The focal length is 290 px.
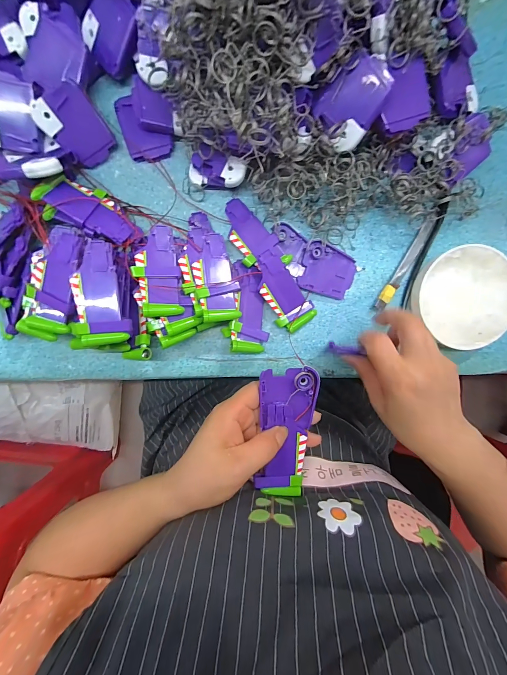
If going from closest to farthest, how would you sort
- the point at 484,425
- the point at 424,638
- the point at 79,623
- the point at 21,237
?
the point at 424,638 < the point at 79,623 < the point at 21,237 < the point at 484,425

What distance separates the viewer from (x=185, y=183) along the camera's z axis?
1.012 ft

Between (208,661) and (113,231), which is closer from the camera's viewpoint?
(208,661)

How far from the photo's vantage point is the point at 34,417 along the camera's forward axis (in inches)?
33.55

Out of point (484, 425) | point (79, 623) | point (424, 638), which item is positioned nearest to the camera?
point (424, 638)

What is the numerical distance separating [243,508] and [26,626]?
7.38 inches

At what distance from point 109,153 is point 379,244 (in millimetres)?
304

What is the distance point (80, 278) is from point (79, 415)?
0.784m

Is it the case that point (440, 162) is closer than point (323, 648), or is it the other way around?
point (323, 648)

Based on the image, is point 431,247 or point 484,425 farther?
point 484,425

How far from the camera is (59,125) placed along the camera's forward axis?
275 millimetres

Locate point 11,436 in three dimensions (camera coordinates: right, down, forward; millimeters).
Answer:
(-725, 297, 872)

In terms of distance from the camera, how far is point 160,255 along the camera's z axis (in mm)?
284

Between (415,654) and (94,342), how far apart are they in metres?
0.298

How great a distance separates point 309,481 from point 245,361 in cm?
13.9

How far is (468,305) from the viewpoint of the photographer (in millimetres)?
307

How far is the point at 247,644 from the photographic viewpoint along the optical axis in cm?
17.3

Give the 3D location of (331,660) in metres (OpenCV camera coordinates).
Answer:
(0.042, 0.175, 0.157)

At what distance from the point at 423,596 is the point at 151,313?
0.290 m

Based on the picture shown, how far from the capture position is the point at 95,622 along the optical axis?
7.57 inches

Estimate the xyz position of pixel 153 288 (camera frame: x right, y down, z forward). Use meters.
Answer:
(-0.095, -0.047, 0.279)

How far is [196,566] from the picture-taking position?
0.205 metres

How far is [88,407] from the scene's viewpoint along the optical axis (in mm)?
881
